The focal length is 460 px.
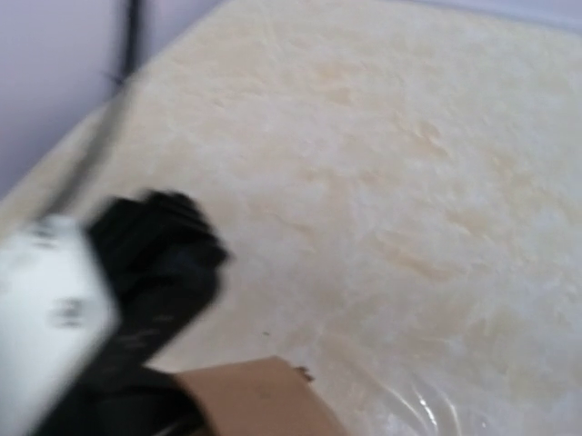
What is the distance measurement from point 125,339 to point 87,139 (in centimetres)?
54.8

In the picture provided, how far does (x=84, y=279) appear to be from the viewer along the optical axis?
100 mm

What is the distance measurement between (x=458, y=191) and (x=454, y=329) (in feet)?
0.39

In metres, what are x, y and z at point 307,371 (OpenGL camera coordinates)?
(0.015, -0.105, -0.309)

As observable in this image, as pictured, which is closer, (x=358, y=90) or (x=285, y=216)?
(x=285, y=216)

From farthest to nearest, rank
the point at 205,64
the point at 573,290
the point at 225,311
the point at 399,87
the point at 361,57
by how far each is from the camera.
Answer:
the point at 205,64 → the point at 361,57 → the point at 399,87 → the point at 225,311 → the point at 573,290

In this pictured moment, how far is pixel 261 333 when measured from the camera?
337 mm

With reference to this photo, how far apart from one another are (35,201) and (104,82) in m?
0.22

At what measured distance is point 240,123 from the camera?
0.50 metres

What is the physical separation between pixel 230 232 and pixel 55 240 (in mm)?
299

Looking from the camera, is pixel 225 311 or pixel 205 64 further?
pixel 205 64

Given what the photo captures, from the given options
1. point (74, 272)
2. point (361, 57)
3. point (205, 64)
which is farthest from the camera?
point (205, 64)

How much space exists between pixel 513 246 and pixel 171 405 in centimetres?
26.2

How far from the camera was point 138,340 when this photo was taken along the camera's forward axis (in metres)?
0.10

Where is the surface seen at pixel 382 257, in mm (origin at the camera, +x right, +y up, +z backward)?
(72, -29, -346)

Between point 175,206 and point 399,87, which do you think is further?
point 399,87

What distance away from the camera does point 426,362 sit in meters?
0.29

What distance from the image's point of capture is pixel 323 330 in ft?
1.06

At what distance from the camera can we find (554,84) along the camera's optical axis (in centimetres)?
39.6

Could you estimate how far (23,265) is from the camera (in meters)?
0.11

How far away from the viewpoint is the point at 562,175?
0.34 metres

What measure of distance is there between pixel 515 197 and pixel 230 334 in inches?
9.62

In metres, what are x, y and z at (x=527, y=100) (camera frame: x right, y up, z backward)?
(0.224, 0.110, -0.394)
